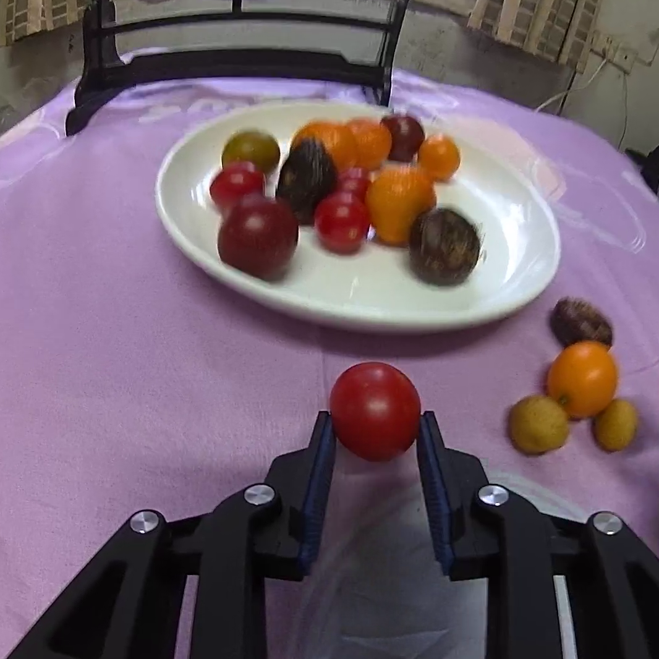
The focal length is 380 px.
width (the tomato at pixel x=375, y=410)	0.03 m
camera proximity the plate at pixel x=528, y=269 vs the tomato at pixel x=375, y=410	The tomato
